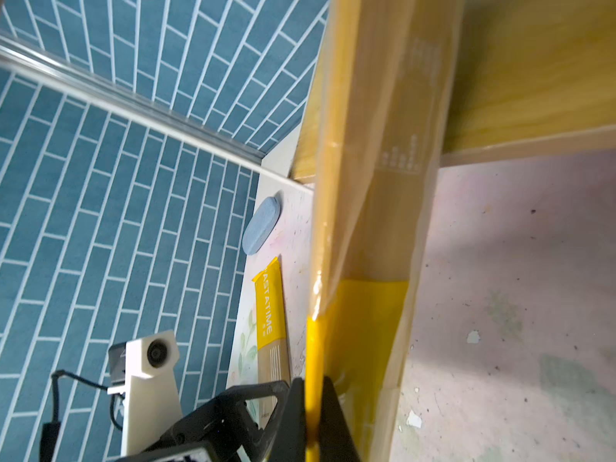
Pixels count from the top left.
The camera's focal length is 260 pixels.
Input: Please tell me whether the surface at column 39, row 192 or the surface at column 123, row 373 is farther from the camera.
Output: The surface at column 39, row 192.
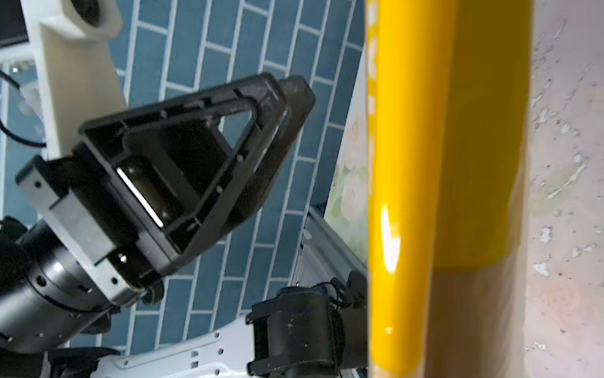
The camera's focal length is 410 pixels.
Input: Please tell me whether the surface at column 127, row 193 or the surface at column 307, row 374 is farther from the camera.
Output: The surface at column 307, row 374.
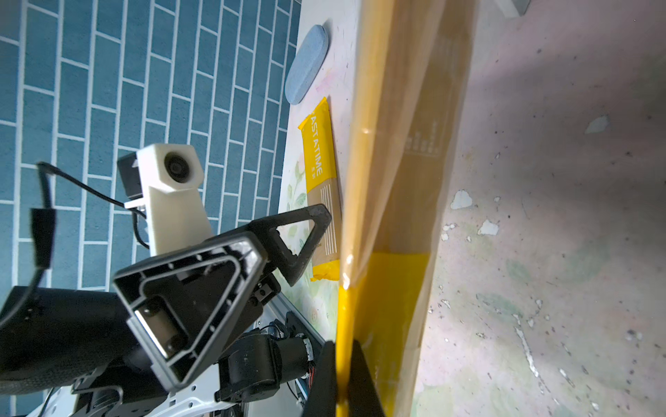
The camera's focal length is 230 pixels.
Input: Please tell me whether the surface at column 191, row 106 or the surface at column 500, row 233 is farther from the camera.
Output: The surface at column 191, row 106.
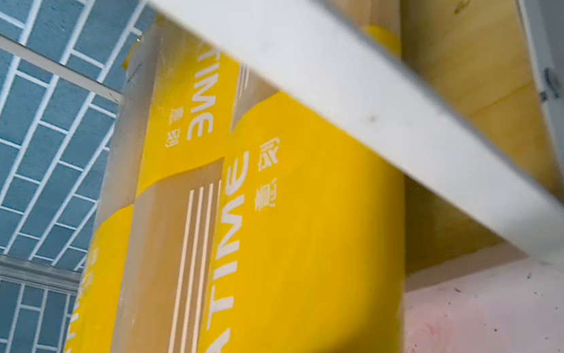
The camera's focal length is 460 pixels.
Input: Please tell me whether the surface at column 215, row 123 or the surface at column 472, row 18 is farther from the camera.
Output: The surface at column 215, row 123.
